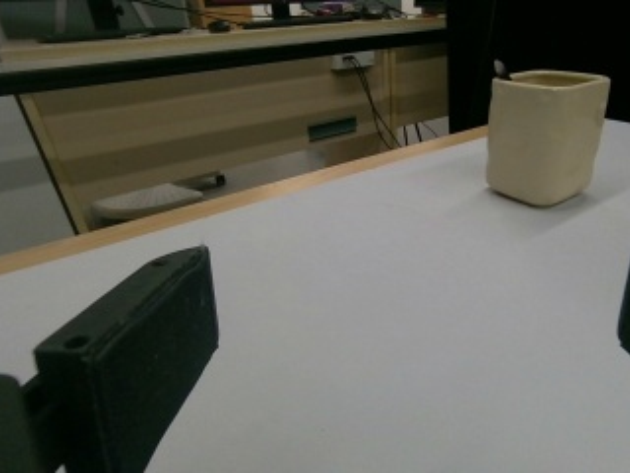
Query: From the camera, how far is the cup?
Options: 0.160 m | 0.074 m | 0.034 m | 0.346 m
Result: 0.346 m
Query: the cup, width
Options: 0.056 m | 0.095 m
Result: 0.095 m
